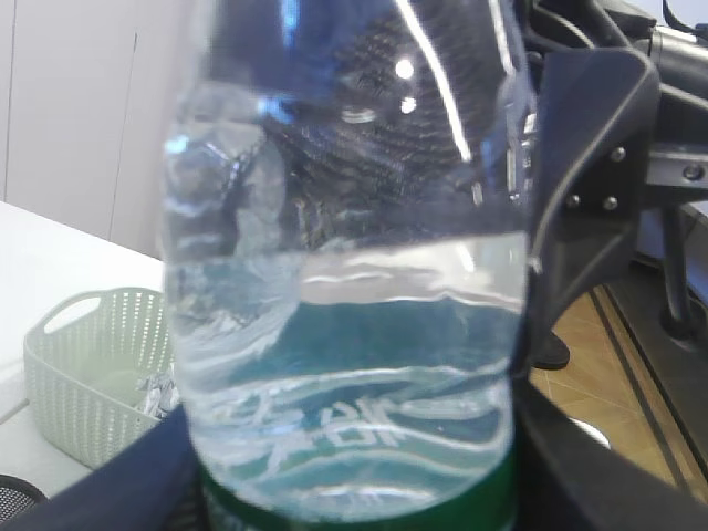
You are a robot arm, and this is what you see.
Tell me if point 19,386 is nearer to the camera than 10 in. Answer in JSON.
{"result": false}

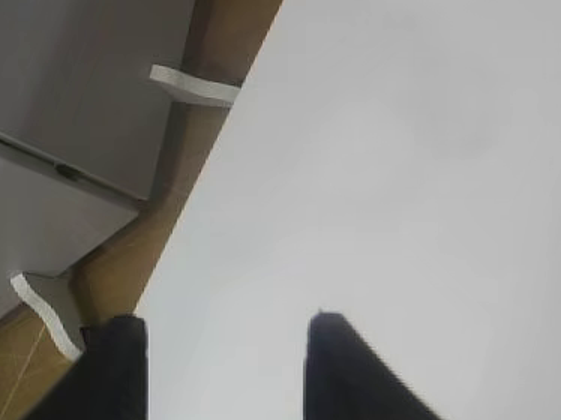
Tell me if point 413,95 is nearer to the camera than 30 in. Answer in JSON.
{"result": true}

